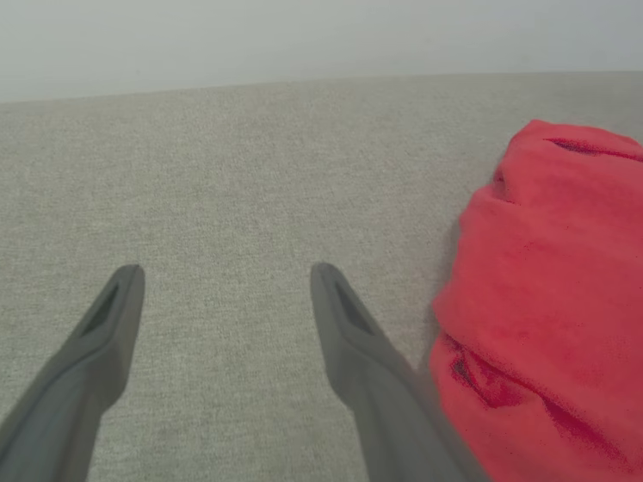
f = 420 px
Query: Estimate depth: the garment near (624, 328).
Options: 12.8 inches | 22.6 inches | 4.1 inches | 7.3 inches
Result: 7.3 inches
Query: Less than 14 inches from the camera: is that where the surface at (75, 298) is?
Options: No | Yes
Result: Yes
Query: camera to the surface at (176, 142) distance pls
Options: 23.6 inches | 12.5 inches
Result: 12.5 inches
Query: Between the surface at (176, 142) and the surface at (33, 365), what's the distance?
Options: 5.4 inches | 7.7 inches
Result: 7.7 inches
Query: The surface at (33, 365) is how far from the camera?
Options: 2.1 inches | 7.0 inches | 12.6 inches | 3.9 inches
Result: 7.0 inches
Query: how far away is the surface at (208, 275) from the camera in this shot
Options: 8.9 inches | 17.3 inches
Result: 8.9 inches
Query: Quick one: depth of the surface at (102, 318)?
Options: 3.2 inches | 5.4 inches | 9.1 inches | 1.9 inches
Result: 3.2 inches
